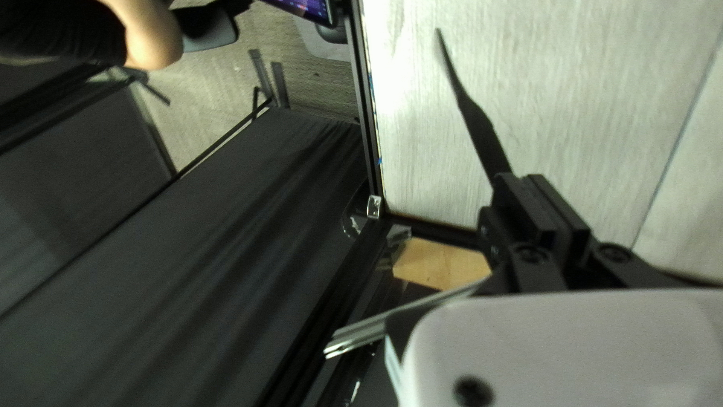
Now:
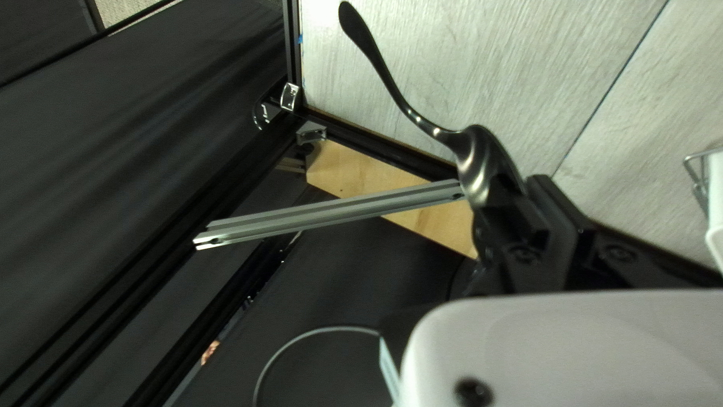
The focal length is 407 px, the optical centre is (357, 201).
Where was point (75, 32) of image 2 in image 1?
[150, 173]
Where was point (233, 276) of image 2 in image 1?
[330, 376]
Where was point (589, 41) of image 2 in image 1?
[640, 127]
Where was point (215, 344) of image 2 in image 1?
out of view
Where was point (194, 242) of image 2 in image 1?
[325, 352]
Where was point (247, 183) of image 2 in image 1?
[355, 290]
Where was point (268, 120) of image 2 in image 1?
[359, 230]
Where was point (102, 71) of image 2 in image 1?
[186, 203]
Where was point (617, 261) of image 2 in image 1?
on the gripper
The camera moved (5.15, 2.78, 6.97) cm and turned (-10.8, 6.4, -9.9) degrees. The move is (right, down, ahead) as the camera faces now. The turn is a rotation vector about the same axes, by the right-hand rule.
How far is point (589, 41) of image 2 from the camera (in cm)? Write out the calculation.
Same point in image 1: (640, 127)
Lens distortion: small
Corrected for the turn = (640, 127) rotated by (10.8, -6.4, 9.9) degrees = (601, 98)
Shift in y = 98 - 41 = 57 px
Pixels from centre = 98 - 201 = -103 px
Depth = (focal length * move down - pixels from centre * move ahead) / shift = (407 * 2.78 - (-103) * 6.97) / 57 = (1131.46 - (-717.91)) / 57 = 1849.37 / 57 = 32.4 cm
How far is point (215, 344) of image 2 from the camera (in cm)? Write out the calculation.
Same point in image 1: out of view, so can't triangulate
Depth by eye: about 82.7 cm
